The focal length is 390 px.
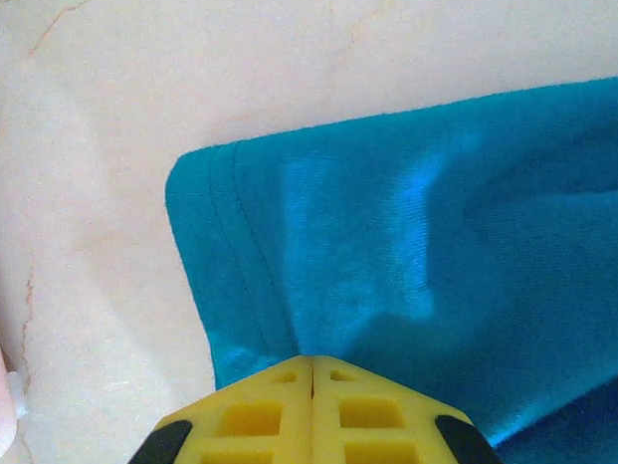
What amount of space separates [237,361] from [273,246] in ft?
0.112

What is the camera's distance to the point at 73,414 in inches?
5.60

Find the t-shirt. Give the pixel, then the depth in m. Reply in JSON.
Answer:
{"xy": [387, 242], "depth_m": 0.084}

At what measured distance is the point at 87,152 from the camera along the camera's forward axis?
121 millimetres

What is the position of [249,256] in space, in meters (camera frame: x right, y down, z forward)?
(-0.015, 0.006, 0.097)

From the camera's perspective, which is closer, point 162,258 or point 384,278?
point 384,278

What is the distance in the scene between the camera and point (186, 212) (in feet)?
0.334

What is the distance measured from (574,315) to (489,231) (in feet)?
0.071

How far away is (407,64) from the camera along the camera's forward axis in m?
0.085

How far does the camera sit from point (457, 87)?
83mm

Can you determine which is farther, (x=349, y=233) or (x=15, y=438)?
(x=15, y=438)

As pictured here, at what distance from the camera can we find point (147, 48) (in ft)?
0.355

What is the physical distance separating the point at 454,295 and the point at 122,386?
0.369 ft

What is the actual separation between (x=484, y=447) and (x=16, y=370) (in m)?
0.163

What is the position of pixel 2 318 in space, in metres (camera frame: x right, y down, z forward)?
(-0.113, 0.032, 0.142)

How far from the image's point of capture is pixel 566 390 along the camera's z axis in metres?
0.075

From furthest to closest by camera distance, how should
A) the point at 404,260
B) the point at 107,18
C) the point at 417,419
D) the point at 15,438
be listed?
the point at 15,438, the point at 107,18, the point at 404,260, the point at 417,419

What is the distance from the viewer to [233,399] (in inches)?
2.79
